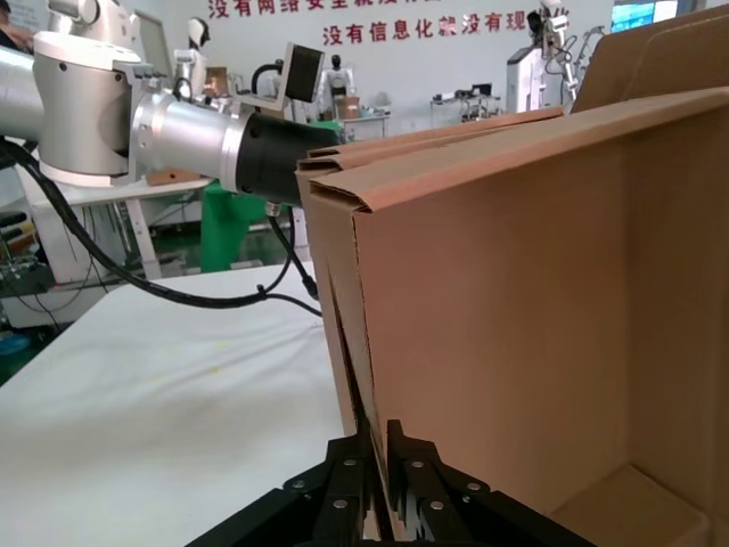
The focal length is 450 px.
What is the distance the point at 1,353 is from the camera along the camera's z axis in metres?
1.910

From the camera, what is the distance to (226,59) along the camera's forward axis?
5.378 m

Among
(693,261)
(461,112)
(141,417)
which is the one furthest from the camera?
(461,112)

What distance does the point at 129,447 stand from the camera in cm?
39.6

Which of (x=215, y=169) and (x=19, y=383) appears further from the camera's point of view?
(x=19, y=383)

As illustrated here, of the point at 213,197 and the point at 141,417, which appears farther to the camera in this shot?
the point at 213,197

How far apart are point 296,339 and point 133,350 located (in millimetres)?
209

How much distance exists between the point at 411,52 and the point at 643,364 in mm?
5840

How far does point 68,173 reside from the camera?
0.378m

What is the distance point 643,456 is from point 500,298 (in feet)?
0.522

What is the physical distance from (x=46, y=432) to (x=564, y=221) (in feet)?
1.607

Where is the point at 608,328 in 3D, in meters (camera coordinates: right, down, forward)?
(0.140, 0.031, 0.257)

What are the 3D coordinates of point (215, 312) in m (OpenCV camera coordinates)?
(-0.215, 0.053, 0.634)

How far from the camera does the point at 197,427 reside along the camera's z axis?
414 mm

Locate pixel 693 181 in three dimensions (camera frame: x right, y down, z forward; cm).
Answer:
(15.5, -4.4, 21.0)

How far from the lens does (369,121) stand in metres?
5.477

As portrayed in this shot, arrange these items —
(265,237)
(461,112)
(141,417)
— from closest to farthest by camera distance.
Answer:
1. (141,417)
2. (265,237)
3. (461,112)

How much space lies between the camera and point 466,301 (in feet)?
0.714

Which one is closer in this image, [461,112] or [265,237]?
[265,237]

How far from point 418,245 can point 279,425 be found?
0.903 ft

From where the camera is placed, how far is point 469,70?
215.01 inches

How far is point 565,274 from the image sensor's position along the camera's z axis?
0.238 meters

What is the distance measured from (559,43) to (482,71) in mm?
2302
